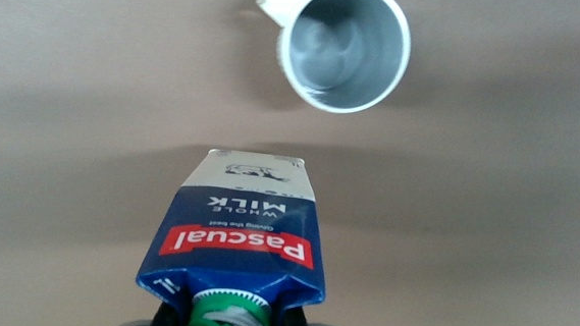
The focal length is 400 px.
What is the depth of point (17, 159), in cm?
37.2
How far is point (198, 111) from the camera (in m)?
0.361
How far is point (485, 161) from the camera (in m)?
0.381
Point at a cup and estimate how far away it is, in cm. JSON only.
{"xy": [345, 33], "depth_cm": 33.7}
